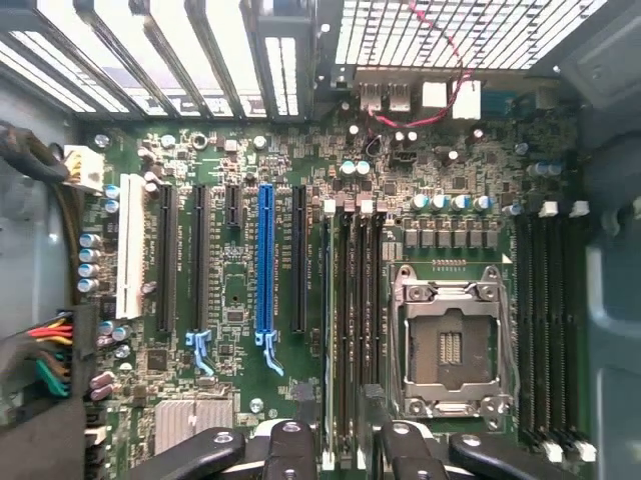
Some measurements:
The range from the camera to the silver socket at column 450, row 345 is twenty-five centimetres.
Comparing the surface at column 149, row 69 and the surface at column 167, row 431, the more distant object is the surface at column 167, row 431.
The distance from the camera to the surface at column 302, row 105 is twenty-three centimetres.
